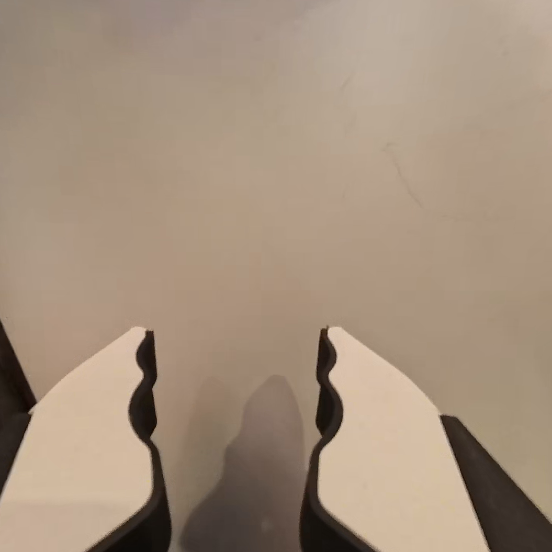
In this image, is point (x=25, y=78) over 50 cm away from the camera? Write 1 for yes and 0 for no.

0

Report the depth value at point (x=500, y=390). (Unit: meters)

0.17

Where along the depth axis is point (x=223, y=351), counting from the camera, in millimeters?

179

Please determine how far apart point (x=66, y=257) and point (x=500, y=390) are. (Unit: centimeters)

20

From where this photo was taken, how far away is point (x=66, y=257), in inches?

8

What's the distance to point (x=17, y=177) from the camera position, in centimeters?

24

